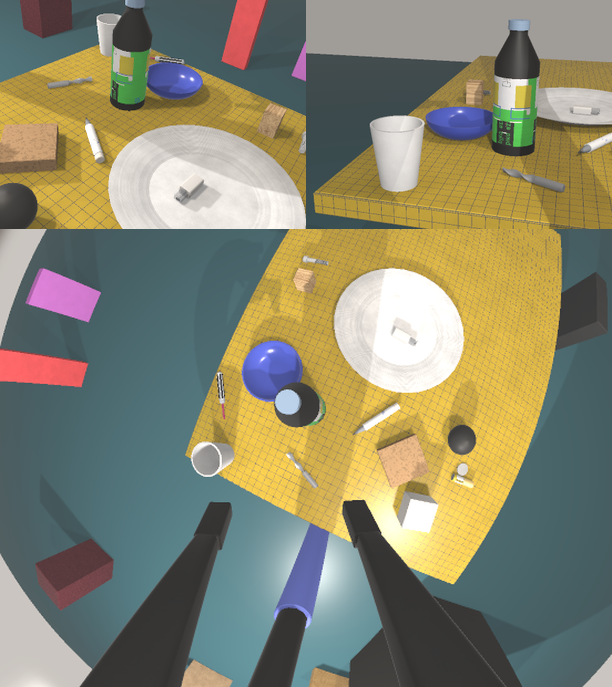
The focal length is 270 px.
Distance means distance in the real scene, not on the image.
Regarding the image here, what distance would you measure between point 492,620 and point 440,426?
1.617m

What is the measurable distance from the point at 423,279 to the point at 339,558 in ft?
4.021

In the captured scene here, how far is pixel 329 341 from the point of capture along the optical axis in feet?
1.583

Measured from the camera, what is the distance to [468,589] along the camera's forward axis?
121.0 cm

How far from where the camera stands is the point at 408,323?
450 millimetres

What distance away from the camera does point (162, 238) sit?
118.9 centimetres

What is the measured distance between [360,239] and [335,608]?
1.586 m

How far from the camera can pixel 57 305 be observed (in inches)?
40.40

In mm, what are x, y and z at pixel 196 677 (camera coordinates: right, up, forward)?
(-785, -1702, 1450)

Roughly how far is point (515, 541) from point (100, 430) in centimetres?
265.7

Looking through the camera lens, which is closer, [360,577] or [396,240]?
[396,240]

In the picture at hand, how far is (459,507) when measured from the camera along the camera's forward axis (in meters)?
0.487

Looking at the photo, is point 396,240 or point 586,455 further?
point 586,455

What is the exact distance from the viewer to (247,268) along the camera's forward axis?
115.4 cm

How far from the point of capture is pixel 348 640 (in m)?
1.357

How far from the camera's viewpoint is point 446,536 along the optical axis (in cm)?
49.9

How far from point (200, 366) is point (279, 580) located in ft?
4.046

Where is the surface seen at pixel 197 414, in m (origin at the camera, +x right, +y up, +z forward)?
(-0.560, 0.224, 1.302)

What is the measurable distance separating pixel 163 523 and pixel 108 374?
1.053m

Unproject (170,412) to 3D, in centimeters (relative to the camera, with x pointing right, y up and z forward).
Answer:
(-74.3, 24.7, 132.6)
